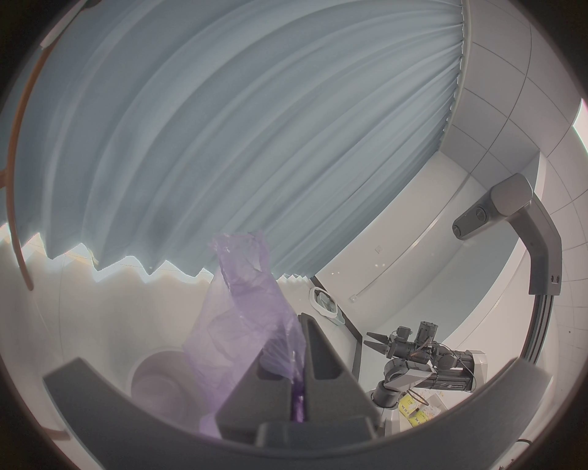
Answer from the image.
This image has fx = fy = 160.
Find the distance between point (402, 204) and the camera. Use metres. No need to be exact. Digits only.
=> 1.8
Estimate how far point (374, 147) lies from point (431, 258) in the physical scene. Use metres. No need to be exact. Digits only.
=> 1.6
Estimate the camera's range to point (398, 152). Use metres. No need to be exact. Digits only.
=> 1.0
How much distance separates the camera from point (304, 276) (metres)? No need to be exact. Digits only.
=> 1.9
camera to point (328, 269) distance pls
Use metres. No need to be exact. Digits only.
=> 2.0
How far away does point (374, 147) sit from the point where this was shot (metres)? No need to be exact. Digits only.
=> 0.8
